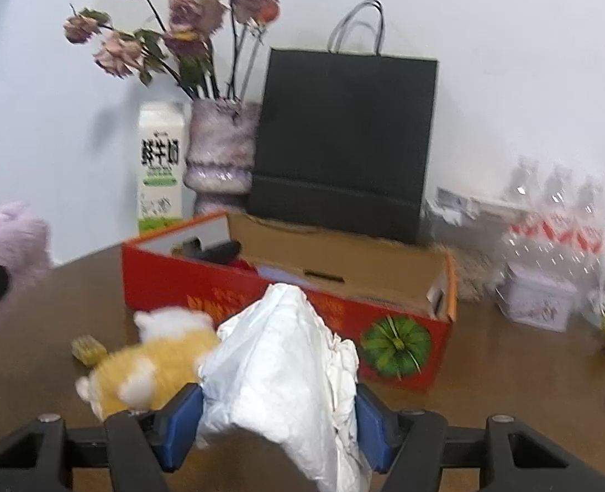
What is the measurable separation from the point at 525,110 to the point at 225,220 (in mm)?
506

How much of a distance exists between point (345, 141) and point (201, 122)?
0.721 ft

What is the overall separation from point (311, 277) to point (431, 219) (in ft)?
0.607

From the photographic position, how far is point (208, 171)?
61.1 centimetres

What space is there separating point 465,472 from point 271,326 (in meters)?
0.200

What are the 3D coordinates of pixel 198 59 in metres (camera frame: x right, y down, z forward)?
(-0.146, -0.277, 0.545)

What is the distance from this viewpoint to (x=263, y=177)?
608mm

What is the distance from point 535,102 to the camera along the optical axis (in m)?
0.557

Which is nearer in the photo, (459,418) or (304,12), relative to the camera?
(459,418)

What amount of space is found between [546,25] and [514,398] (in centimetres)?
57.9

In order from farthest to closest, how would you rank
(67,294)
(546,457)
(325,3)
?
(325,3) > (67,294) > (546,457)

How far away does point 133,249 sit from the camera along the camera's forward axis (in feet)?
1.273

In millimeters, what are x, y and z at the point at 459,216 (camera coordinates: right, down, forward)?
(208, -42, 519)

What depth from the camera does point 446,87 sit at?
59.9cm

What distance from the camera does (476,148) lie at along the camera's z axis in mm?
606

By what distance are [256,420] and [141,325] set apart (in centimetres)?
22.7

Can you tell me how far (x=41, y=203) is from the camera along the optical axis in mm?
911

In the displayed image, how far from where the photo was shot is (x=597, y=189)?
525mm

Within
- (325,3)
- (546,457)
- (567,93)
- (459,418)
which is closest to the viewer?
(546,457)

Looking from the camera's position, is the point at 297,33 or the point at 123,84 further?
the point at 123,84

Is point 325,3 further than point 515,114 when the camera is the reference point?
Yes

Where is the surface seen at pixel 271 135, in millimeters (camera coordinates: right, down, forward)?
(-44, -164, 593)

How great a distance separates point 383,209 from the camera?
1.826 feet
